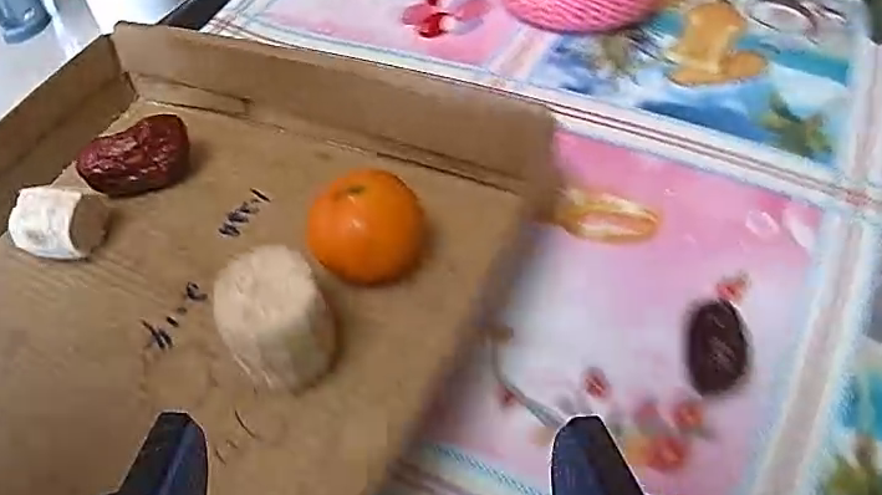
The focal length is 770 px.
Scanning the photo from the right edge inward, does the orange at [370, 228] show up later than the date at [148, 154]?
no

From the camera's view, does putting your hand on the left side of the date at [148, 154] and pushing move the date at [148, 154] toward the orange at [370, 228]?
yes

